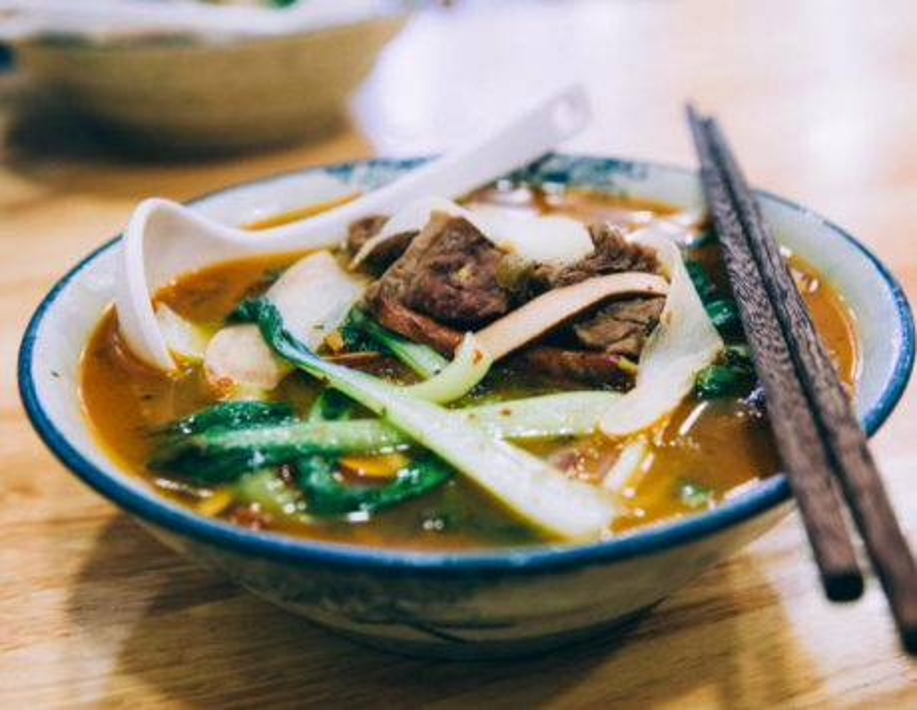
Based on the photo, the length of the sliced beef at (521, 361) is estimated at sixty-seven millimetres.
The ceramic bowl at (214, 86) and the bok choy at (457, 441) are two hundred eighty-six millimetres apart.
